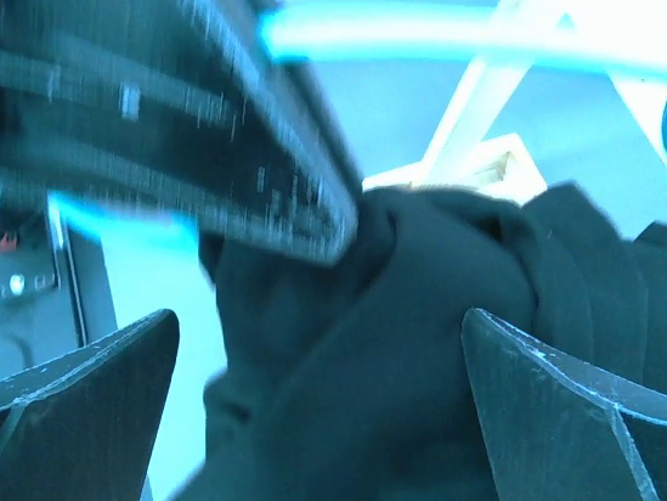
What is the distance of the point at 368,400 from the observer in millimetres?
141

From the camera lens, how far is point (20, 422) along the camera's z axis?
0.071 meters

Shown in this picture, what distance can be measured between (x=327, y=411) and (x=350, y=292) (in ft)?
0.120

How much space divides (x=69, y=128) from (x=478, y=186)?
0.546 m

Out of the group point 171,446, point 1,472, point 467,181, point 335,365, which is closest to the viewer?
point 1,472

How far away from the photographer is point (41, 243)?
20.05 inches

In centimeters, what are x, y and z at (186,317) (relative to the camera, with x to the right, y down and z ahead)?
(-15.5, 7.1, 50.0)

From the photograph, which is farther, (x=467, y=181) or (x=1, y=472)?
(x=467, y=181)

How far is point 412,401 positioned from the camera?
14.0 cm

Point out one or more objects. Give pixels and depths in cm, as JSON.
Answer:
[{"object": "cloth", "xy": [429, 370], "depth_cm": 14.2}]

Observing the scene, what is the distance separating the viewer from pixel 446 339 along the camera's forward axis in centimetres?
14.4

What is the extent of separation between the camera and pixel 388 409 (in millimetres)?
140

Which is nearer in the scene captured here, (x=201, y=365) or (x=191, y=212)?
(x=191, y=212)

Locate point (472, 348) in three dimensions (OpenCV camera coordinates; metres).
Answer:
(0.040, 0.029, 0.139)

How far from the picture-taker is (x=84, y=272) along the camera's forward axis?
514 millimetres

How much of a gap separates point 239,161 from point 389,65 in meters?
0.609

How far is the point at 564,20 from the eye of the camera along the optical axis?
2.321 ft

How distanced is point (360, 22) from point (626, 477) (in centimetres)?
8.6
